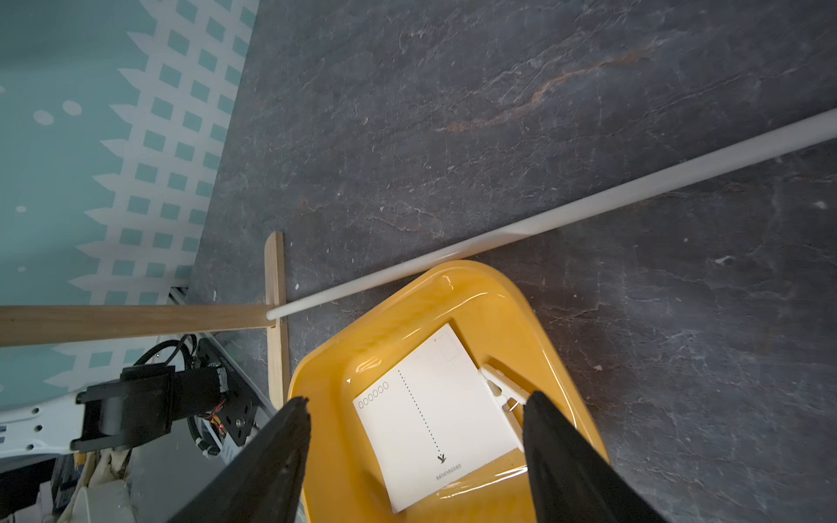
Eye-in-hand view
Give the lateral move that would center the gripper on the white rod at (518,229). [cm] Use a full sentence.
With respect to the gripper tips, the lateral displacement of the white rod at (518,229) is 8.0 cm to the right.
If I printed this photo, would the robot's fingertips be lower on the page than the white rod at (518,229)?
Yes.
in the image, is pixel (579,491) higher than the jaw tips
No.
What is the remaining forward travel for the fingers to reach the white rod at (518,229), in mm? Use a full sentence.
The forward distance from the fingertips along the tool axis to the white rod at (518,229) is 145 mm.
